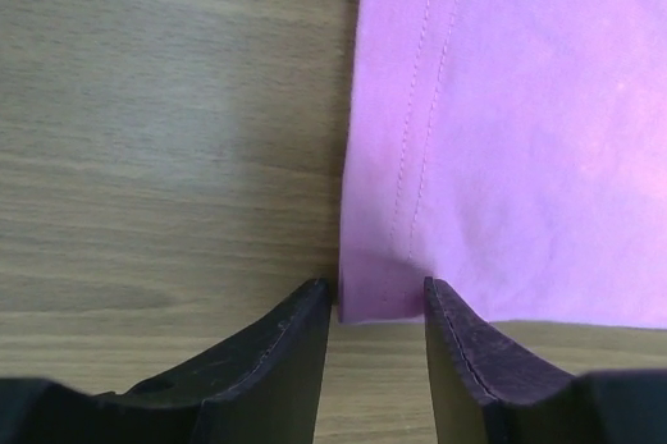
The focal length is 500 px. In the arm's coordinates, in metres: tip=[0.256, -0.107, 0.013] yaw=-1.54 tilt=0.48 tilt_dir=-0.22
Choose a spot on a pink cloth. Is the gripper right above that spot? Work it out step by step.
Pink cloth: pixel (575, 134)
Spot straight below the gripper: (375, 283)
Error right in the image ≈ 0.057 m
Error up in the image ≈ 0.043 m
Image right, in the arm's axes = (cos(yaw), sin(yaw)) = (cos(-1.54), sin(-1.54)) = (0.031, -1.000)
Image up, in the arm's axes = (-sin(yaw), cos(yaw)) = (1.000, 0.031)
Move = error right · image right + error up · image up = 0.057 · (0.031, -1.000) + 0.043 · (1.000, 0.031) = (0.045, -0.056) m
New position = tip + move = (0.256, -0.107) + (0.045, -0.056) = (0.301, -0.163) m
Length of the move = √(0.045² + (-0.056)²) = 0.072 m
Lined up (within 0.02 m)? 0.072 ≥ 0.02, so no
